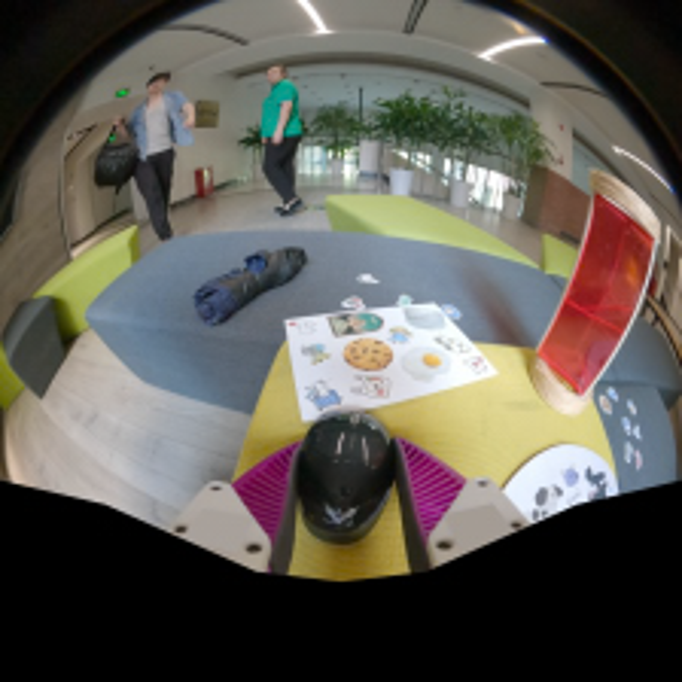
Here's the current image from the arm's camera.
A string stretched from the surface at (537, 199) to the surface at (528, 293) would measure 4.39 meters.
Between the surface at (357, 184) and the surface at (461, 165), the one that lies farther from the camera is the surface at (357, 184).
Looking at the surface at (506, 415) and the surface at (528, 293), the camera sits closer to the surface at (506, 415).
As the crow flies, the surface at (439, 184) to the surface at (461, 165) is 0.53 meters.
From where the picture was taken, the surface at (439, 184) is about 3.66 meters away.
